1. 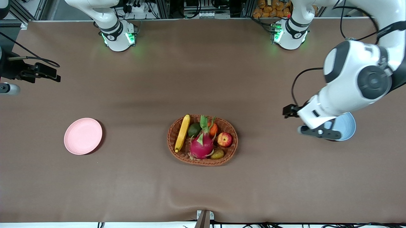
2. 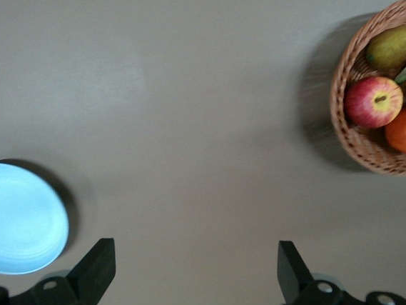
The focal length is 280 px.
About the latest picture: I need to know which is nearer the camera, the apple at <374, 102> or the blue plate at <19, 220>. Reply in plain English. From the camera's viewpoint, the closer of the apple at <374, 102> and the blue plate at <19, 220> is the apple.
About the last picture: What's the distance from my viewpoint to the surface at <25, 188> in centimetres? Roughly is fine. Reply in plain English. The distance from the camera to the surface at <25, 188> is 47cm.
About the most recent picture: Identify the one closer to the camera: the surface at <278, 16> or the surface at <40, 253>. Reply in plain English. Between the surface at <278, 16> and the surface at <40, 253>, the one closer to the camera is the surface at <278, 16>.
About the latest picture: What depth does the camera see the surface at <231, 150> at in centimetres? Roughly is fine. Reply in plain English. The z-distance from the camera to the surface at <231, 150> is 45cm.
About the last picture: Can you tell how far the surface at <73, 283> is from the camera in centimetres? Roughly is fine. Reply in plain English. The surface at <73, 283> appears at a camera distance of 12cm.
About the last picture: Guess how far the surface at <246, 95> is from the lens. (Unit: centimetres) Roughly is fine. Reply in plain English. The surface at <246, 95> sits 43cm from the camera.
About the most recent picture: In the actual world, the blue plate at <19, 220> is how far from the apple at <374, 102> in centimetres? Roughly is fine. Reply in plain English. The estimated distance from the apple at <374, 102> to the blue plate at <19, 220> is 59cm.
